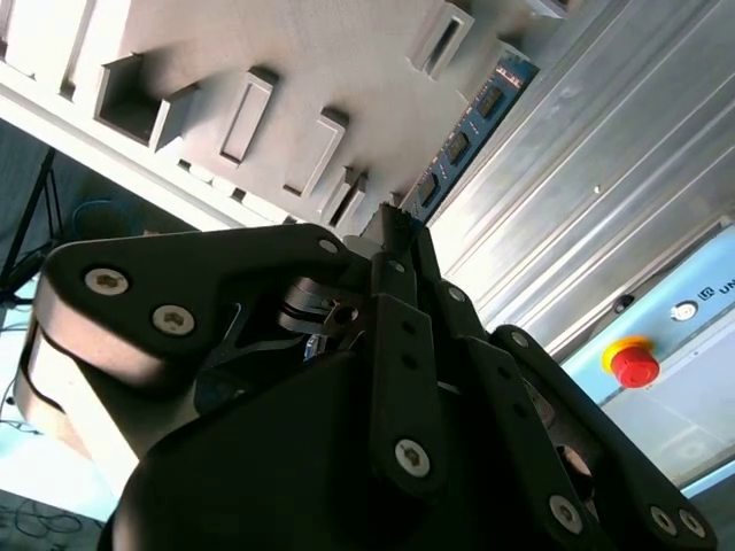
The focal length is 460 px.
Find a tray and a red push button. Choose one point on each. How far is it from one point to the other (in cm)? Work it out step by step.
Tray: at (231, 45), depth ~ 25.4 cm
Red push button: at (634, 366), depth ~ 30.9 cm
Difference in the image plane ~ 32.3 cm
Depth difference = 30.9 - 25.4 = 5.5 cm
Straight-line distance = sqrt(difference in the image plane**2 + depth difference**2) = sqrt(32.3**2 + 5.5**2) = 32.8 cm
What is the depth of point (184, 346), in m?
0.07
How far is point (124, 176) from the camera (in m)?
0.31
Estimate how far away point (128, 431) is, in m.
0.07
